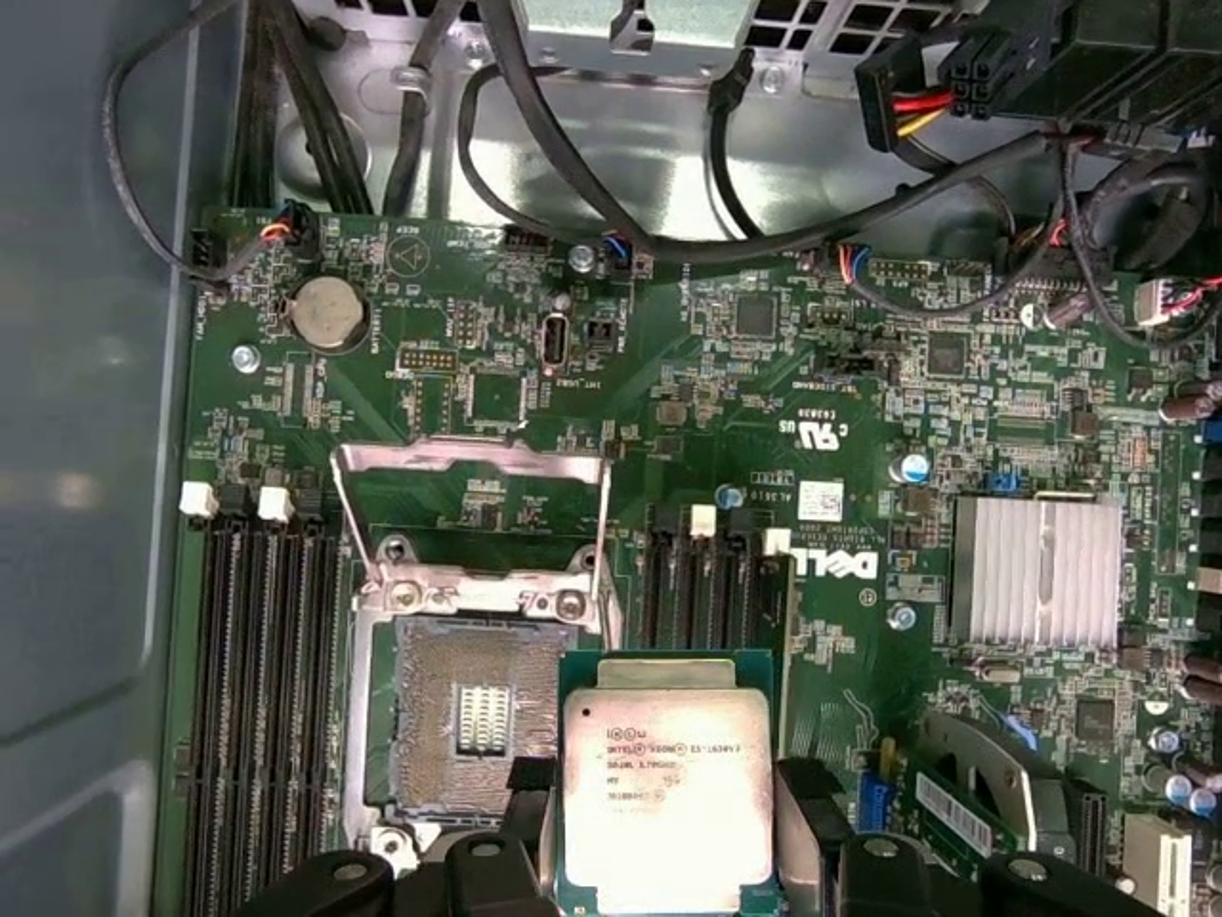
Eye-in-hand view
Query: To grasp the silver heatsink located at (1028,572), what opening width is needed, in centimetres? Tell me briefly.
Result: Best guess: 4.5 centimetres.
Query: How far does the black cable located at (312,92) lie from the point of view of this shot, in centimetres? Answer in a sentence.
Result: I'd estimate 22.5 centimetres.
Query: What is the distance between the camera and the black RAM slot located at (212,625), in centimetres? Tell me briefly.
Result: Roughly 21.2 centimetres.
